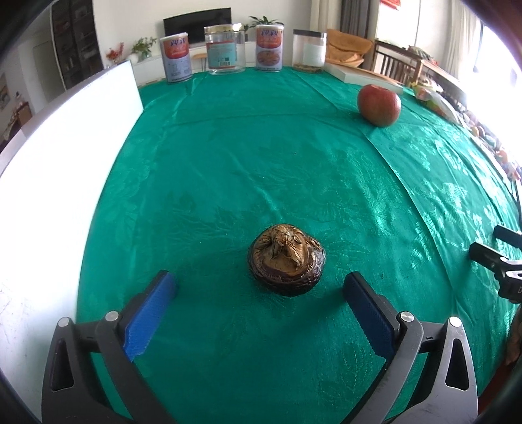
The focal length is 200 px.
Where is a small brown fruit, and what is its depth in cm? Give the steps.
Position in the image: (286, 259)
Endpoints: (255, 239), (318, 281)
Span in the image = sqrt((318 - 255)^2 + (281 - 239)^2) = 76 px
Physical span: about 3.9 cm
Distance from the camera = focal length * physical span / span in the image = 200 * 3.9 / 76 = 10.3 cm
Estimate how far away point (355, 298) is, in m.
0.091
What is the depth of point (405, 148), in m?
0.203
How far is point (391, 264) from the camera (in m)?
0.116
